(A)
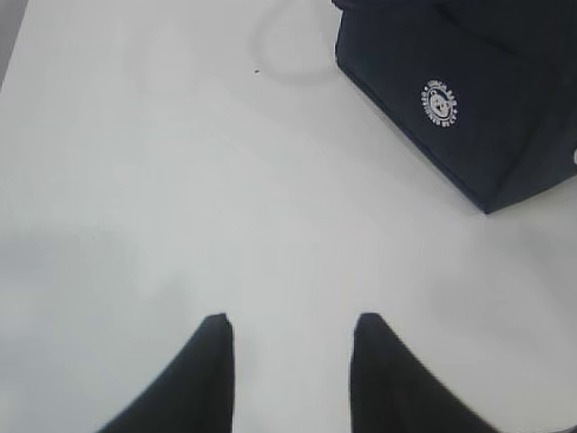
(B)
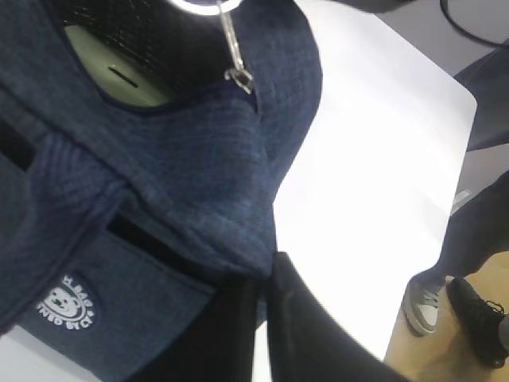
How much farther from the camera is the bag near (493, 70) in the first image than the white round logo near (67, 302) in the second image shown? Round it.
8 inches
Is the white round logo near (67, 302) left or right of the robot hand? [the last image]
Left
